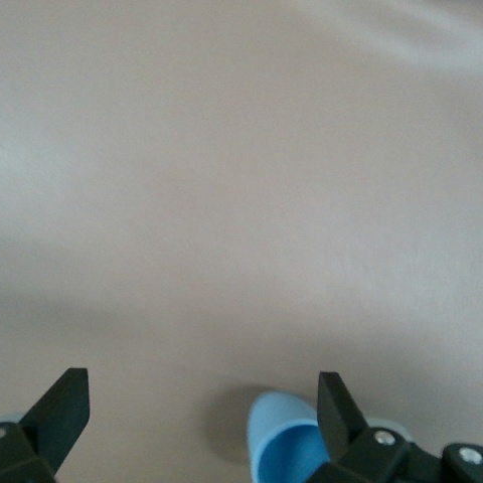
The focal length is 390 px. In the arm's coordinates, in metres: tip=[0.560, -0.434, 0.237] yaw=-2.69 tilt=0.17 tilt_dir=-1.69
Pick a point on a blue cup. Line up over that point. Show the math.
Blue cup: pixel (298, 442)
Going straight down, the gripper lands at: (198, 319)
Error right in the image ~ 0.085 m
Error up in the image ~ -0.102 m
Image right, in the arm's axes = (cos(yaw), sin(yaw)) = (cos(-2.69), sin(-2.69)) = (-0.900, -0.436)
Image up, in the arm's axes = (-sin(yaw), cos(yaw)) = (0.436, -0.900)
Move = error right * image right + error up * image up = 0.085 * (-0.900, -0.436) + (-0.102) * (0.436, -0.900) = (-0.121, 0.055) m
Goal = tip + move = (0.560, -0.434) + (-0.121, 0.055) = (0.439, -0.379) m
Length of the move = sqrt((-0.121)**2 + 0.055**2) = 0.133 m
Lined up before the move (within 0.02 m)? 0.133 >= 0.02, so no
